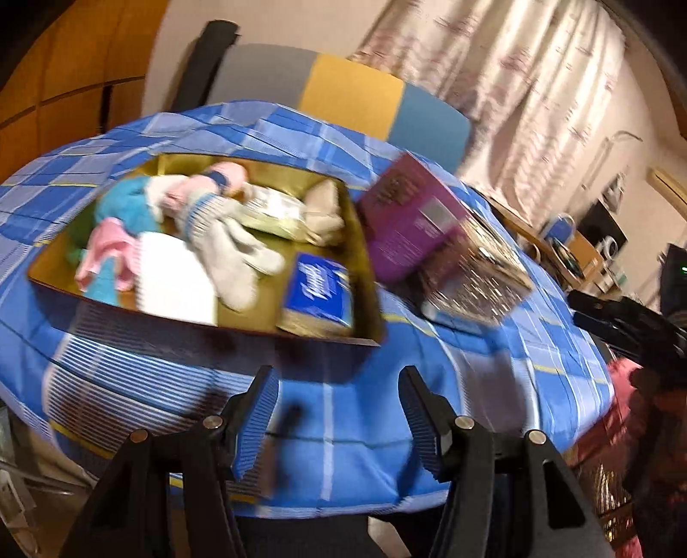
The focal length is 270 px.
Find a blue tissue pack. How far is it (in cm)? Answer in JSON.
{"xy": [318, 295], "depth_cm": 19.6}
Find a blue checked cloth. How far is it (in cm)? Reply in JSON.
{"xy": [351, 456], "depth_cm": 15.5}
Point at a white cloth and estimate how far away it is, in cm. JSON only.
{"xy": [175, 287], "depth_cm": 17.5}
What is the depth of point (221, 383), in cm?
15.7
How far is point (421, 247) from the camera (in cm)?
24.8
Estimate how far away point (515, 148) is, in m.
1.038
